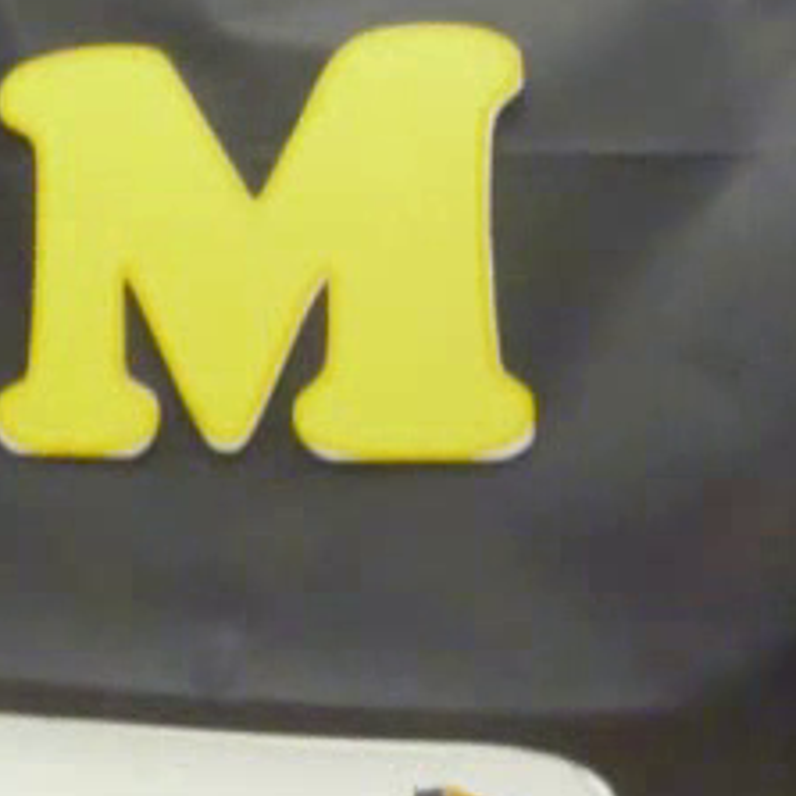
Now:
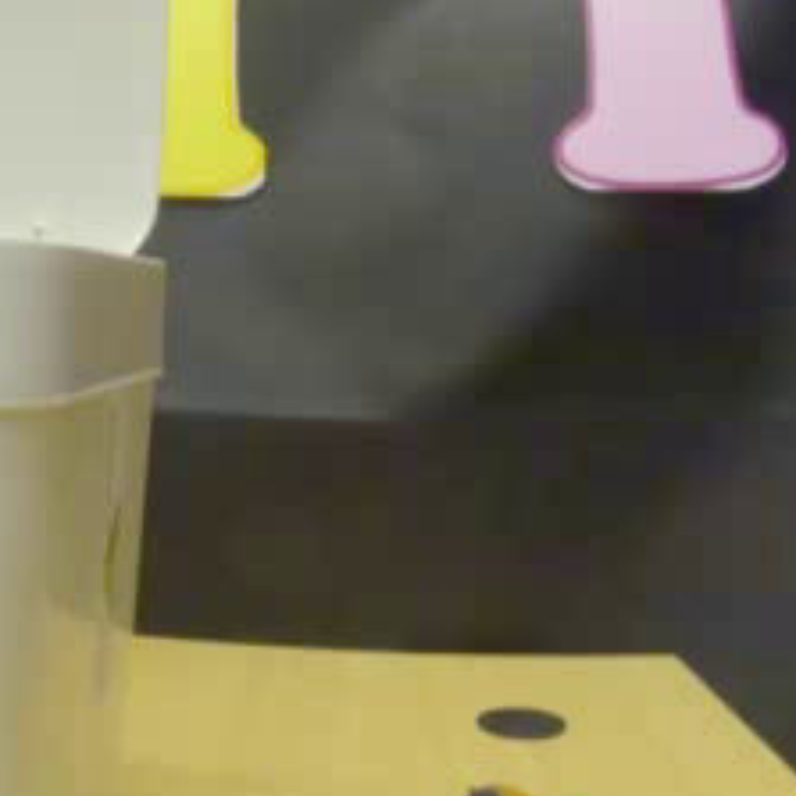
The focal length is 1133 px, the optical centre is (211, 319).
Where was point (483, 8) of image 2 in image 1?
[778, 212]
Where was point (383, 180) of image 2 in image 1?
[673, 431]
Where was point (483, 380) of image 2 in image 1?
[793, 651]
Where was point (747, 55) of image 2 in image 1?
out of view
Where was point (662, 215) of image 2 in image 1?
out of view
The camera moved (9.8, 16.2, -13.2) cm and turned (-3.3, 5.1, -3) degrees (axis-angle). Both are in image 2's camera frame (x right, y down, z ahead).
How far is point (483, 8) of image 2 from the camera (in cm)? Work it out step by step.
In image 1: (778, 212)
Lens distortion: too large to triangulate
Depth ≈ 78.2 cm
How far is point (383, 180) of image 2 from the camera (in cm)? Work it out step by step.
In image 1: (673, 431)
Lens distortion: too large to triangulate
Depth ≈ 78.9 cm
